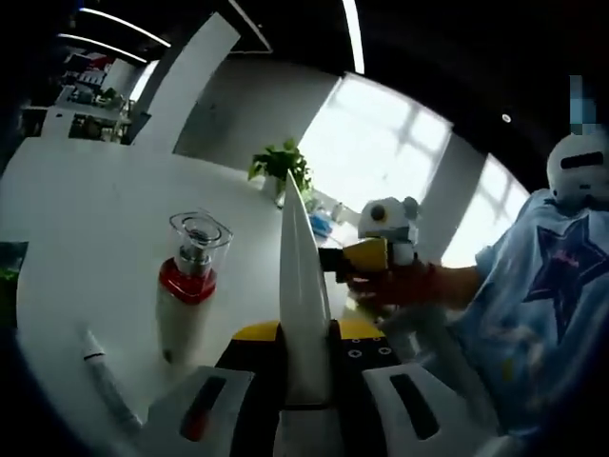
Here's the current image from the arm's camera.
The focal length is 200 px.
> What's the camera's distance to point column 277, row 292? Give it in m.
It's about 0.378 m away.
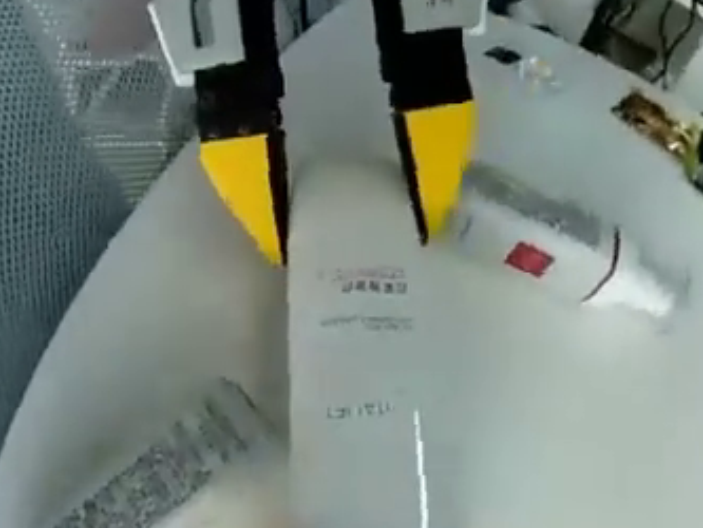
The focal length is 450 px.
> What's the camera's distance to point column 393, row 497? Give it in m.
It's about 0.085 m away.
